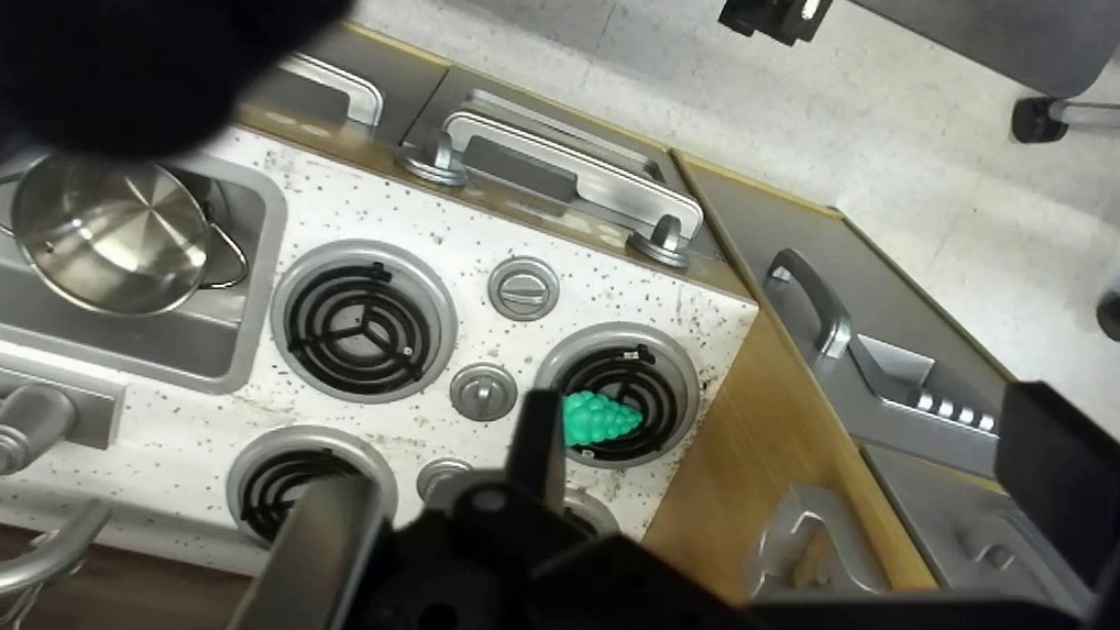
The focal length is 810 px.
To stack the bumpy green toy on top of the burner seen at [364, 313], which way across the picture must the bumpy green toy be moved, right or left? Left.
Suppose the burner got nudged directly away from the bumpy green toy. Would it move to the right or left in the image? Left.
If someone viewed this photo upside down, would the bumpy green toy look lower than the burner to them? No.
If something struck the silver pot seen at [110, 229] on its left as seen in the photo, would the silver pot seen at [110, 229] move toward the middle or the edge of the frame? The middle.
